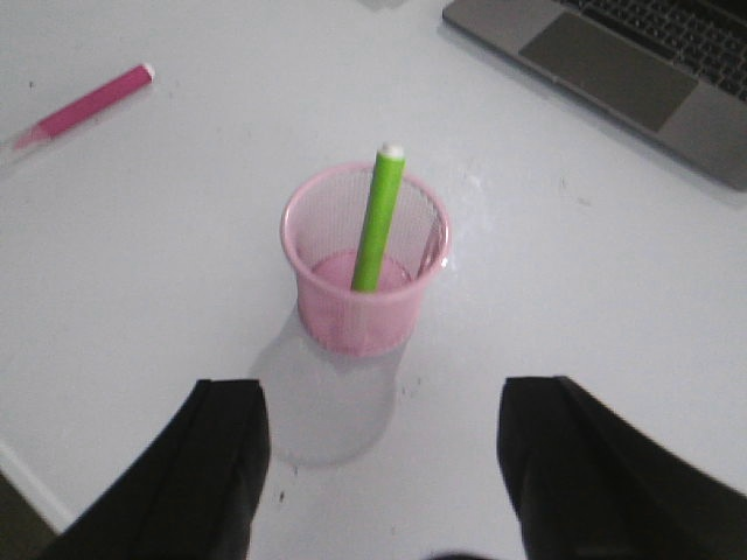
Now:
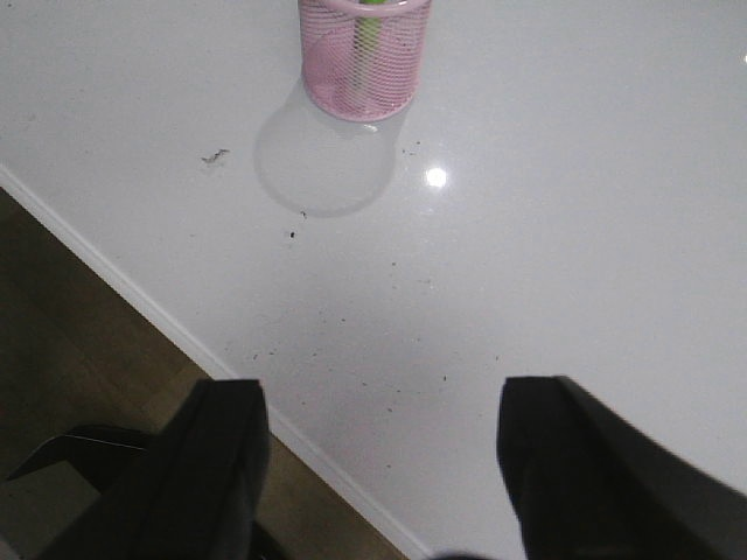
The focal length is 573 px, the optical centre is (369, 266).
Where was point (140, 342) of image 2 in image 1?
hidden
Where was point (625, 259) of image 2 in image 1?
hidden
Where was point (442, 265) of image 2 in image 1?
[448, 535]
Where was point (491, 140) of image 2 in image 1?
[498, 374]
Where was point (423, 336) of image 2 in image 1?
out of view
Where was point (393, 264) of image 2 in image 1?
[393, 534]
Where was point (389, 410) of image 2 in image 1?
out of view
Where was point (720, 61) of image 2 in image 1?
[734, 275]
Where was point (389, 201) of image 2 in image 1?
[388, 452]
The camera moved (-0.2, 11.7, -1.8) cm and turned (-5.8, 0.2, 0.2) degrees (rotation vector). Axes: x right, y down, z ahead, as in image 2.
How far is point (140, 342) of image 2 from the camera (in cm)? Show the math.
Match in image 1: hidden, so can't triangulate
Estimated depth: about 102.1 cm
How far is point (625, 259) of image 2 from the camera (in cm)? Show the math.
Match in image 1: hidden, so can't triangulate
Estimated depth: about 36.5 cm
